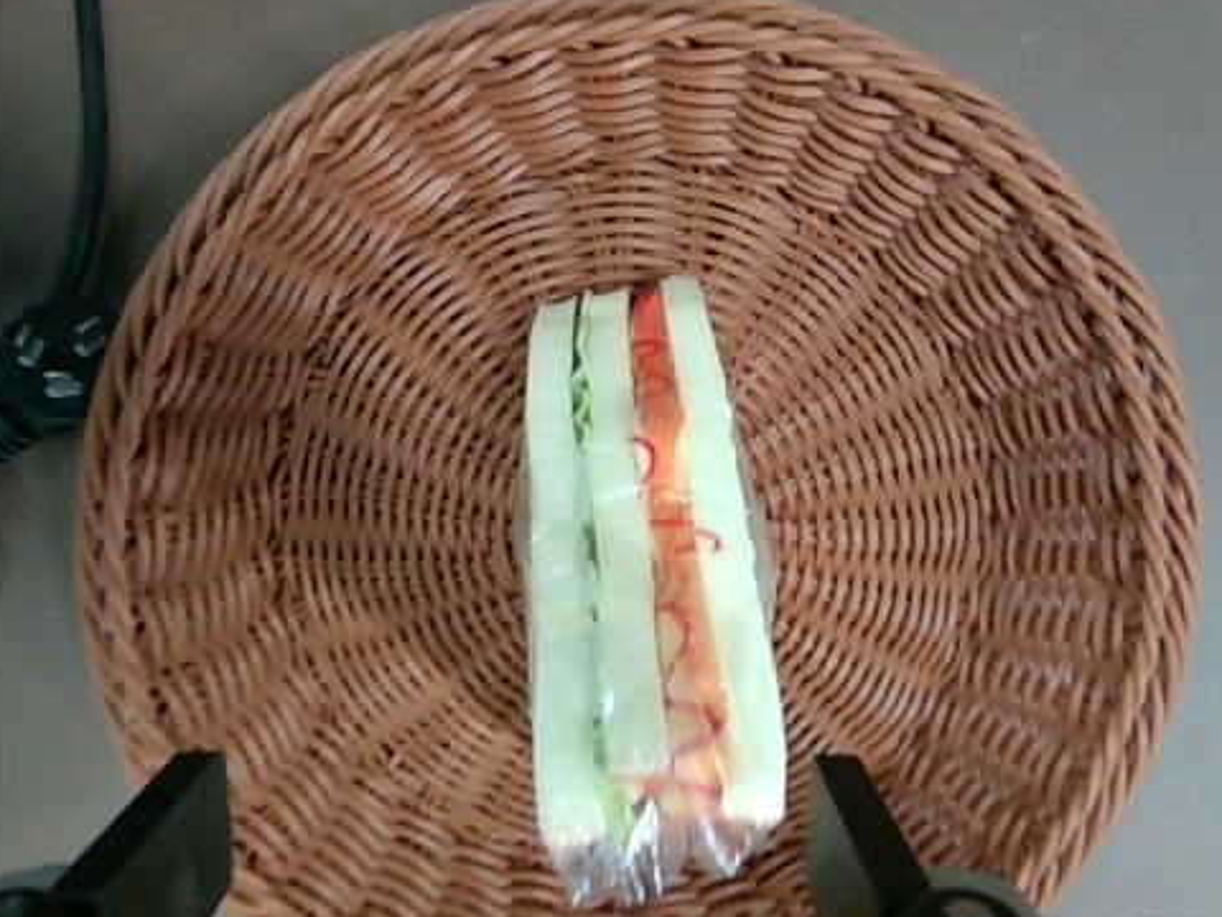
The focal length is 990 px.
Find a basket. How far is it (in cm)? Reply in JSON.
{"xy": [288, 592], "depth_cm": 29.8}
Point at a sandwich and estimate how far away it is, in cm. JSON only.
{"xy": [640, 592], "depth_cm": 21.2}
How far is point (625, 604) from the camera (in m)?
0.210
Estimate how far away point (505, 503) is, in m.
0.292
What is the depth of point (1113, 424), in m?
0.258
